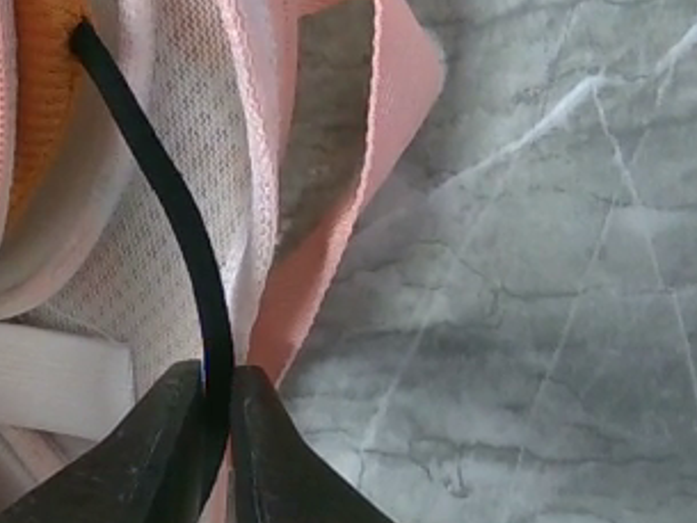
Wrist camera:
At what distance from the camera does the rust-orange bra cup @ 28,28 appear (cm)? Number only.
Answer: 12.0
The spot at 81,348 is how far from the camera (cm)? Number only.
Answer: 16.6
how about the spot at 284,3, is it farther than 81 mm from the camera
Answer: yes
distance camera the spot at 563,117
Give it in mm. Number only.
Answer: 137
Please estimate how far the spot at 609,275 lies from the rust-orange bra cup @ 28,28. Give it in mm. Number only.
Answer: 92
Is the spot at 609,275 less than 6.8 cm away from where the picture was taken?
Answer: no
